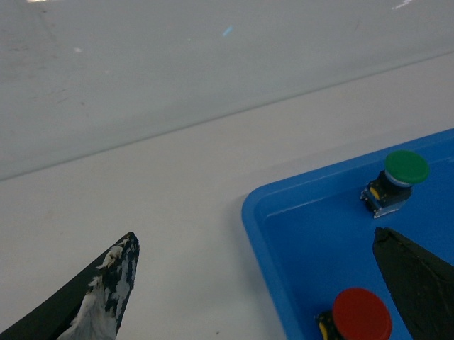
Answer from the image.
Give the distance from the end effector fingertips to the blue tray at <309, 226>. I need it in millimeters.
Approximately 227 millimeters.
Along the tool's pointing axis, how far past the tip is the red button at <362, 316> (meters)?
Approximately 0.042 meters.
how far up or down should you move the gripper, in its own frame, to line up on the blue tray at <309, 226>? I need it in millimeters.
Down 136 millimeters.
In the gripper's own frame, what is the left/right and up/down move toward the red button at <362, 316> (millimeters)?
Right 79 millimeters; down 111 millimeters.
